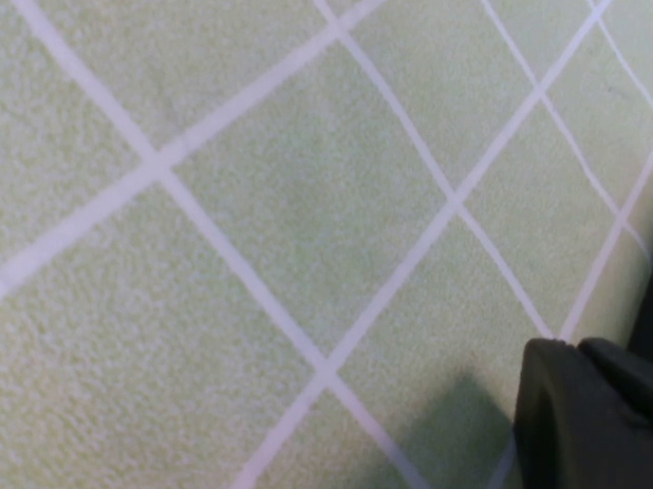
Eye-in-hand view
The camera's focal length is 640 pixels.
The photo places point (547,446) at a depth of 3.8 inches.
Point (490,343) lies at roughly 5.0 inches from the camera.
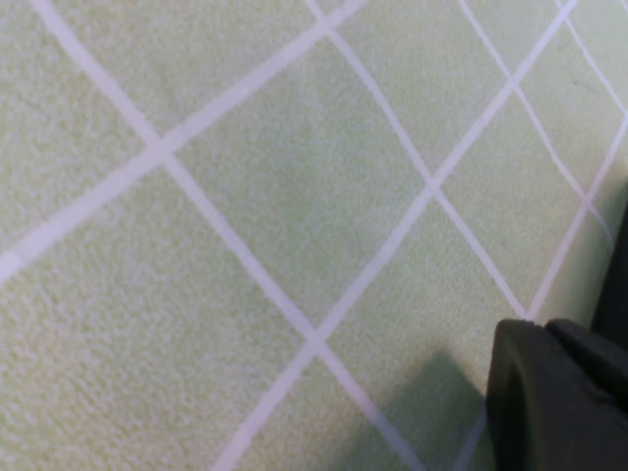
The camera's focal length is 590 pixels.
The photo places point (175,27) at a depth of 3.9 inches.
Point (432,332) lies at roughly 4.8 inches from the camera.
